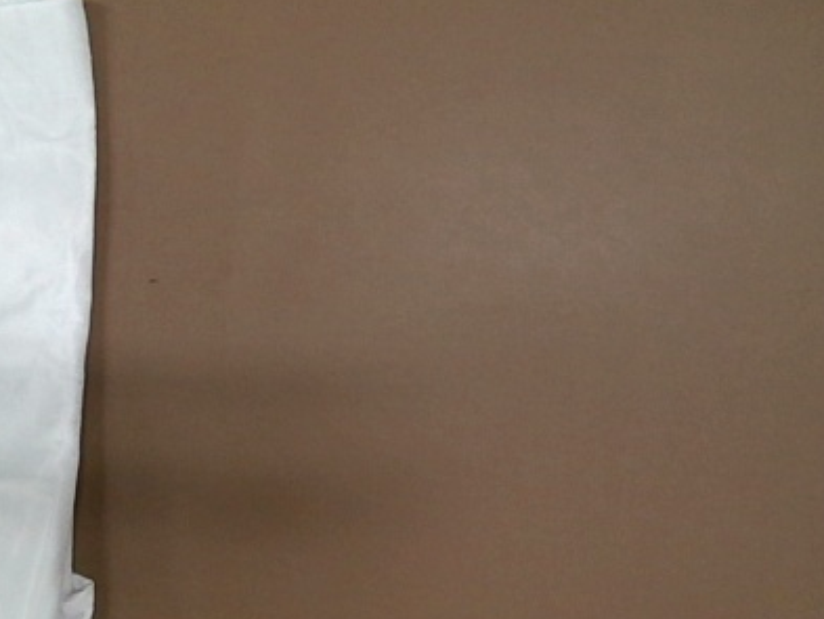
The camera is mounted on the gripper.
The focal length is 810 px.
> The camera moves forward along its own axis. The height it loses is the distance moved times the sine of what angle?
89°
